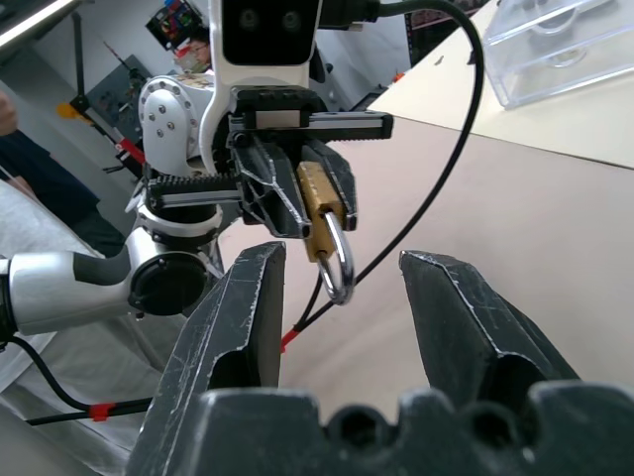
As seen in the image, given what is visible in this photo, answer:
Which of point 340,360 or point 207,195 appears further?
point 340,360

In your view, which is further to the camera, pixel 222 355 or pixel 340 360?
pixel 340 360

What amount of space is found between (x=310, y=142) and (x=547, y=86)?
37.5 cm

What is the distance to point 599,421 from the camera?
0.172ft

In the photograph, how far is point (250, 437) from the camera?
0.05m

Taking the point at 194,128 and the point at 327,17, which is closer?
the point at 327,17

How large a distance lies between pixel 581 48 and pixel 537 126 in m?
0.08

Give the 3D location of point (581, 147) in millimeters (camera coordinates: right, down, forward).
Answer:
(232, -78, 337)

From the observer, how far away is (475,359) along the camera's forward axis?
67 mm

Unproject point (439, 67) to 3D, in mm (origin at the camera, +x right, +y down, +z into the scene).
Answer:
(221, -294, 682)

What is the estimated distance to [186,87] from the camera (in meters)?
0.25

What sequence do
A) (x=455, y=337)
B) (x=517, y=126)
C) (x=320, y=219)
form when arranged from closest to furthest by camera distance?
1. (x=455, y=337)
2. (x=320, y=219)
3. (x=517, y=126)

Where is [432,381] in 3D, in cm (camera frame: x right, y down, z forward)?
(2.7, 3.2, 8.7)

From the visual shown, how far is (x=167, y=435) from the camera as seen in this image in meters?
0.06

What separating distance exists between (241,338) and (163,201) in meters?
0.13

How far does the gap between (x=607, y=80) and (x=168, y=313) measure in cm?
46.6

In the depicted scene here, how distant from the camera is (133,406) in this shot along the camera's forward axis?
304mm

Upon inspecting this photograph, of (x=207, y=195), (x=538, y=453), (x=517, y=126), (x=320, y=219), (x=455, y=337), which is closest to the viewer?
(x=538, y=453)

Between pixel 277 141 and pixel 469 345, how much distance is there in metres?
0.12

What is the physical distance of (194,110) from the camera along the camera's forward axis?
0.25 metres

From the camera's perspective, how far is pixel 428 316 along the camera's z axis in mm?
89

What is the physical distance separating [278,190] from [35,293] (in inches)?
11.03

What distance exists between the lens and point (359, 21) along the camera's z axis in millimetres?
177
